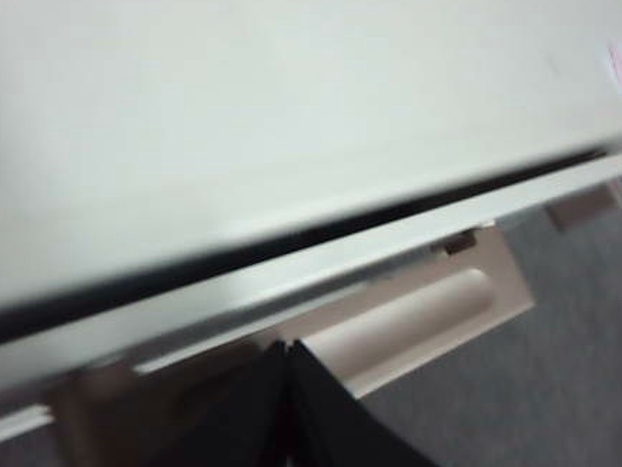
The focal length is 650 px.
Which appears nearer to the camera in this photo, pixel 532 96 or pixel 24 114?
pixel 24 114

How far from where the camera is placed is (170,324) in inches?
4.52

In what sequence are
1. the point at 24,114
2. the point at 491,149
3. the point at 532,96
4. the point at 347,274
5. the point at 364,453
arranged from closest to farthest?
the point at 364,453 → the point at 24,114 → the point at 347,274 → the point at 491,149 → the point at 532,96

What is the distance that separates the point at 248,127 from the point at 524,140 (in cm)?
8.8

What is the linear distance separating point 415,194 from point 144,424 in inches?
3.34

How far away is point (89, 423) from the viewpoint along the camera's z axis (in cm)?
11.3

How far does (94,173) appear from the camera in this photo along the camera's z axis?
0.12 meters

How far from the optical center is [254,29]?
0.509ft

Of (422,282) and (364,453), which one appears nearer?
(364,453)

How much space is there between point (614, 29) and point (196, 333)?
0.676ft

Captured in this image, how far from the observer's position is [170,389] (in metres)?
0.12

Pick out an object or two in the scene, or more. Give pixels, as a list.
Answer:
- handle [432,309]

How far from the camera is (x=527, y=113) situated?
0.20 m

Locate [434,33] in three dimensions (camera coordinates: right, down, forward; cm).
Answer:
(3.6, -5.8, 18.9)

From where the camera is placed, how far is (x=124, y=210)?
0.12 metres

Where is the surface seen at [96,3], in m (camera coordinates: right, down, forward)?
(-0.046, -0.049, 0.138)

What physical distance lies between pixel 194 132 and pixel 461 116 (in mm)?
80

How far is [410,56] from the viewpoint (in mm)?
178
